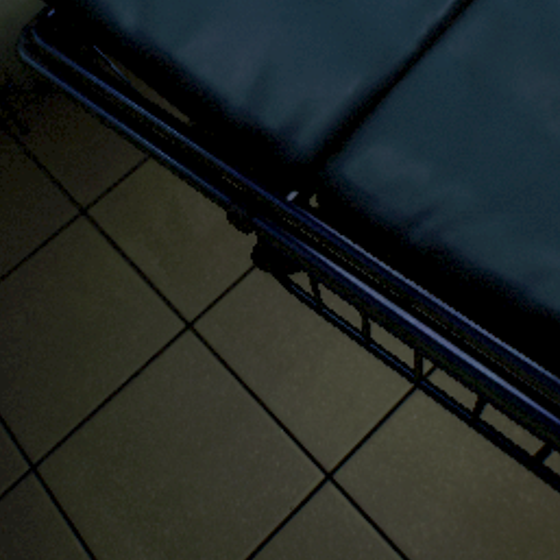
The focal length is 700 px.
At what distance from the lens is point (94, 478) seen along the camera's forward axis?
5.50 feet

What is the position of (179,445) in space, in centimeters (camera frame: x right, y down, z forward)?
(-24, 38, 168)

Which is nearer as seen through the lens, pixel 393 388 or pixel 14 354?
pixel 393 388

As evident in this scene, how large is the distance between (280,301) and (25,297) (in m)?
0.71

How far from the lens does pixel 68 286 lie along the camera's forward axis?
1.90 meters

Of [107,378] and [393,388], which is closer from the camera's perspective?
[393,388]

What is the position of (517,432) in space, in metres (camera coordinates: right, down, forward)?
(0.51, 0.32, 1.59)

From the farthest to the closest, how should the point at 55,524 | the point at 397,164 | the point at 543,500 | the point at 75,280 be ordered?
1. the point at 75,280
2. the point at 55,524
3. the point at 543,500
4. the point at 397,164

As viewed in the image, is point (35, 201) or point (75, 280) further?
point (35, 201)

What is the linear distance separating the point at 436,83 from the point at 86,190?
1304 millimetres

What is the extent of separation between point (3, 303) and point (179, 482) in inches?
28.0

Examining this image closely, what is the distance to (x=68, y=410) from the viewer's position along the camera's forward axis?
1.75m

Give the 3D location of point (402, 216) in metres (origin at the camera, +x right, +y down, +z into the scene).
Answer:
(0.16, -0.09, 0.91)

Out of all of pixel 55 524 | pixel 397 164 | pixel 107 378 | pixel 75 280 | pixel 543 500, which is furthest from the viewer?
pixel 75 280

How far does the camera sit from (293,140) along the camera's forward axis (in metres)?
0.98

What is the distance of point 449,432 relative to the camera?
1612 millimetres

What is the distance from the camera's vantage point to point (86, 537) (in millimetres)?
1628

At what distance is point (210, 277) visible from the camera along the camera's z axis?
1.85m

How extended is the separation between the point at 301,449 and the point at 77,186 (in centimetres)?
101

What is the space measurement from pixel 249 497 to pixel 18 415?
2.05 ft

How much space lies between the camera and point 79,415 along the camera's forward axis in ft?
5.73

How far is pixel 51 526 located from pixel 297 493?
574 mm

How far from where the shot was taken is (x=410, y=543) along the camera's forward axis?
1.54 meters
